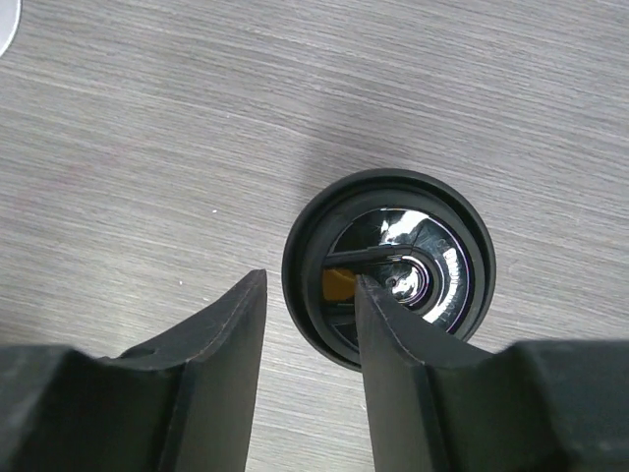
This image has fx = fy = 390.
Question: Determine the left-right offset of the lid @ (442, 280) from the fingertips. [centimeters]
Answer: 5.4 centimeters to the right

